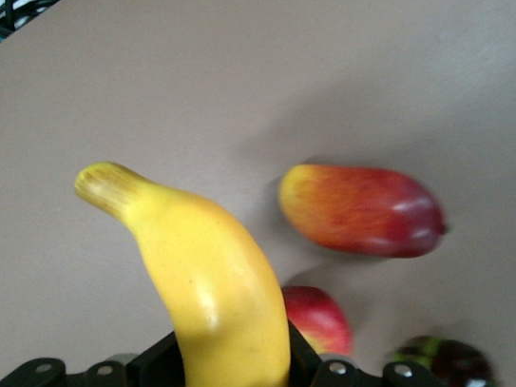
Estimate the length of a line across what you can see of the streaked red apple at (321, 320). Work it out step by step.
Physical size ≈ 6.3 cm
Endpoints: (291, 286), (349, 353)
Apparent size = √((349 − 291)² + (353 − 286)²) = 89 px
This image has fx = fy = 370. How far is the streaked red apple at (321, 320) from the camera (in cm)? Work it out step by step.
Depth = focal length × physical size ÷ apparent size = 370 × 6.3 ÷ 89 = 26.2 cm
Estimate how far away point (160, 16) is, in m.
0.303
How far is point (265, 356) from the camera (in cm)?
11.7
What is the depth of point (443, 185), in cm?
29.7
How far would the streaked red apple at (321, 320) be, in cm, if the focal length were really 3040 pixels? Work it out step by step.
Depth = focal length × physical size ÷ apparent size = 3040 × 6.3 ÷ 89 = 215.2 cm
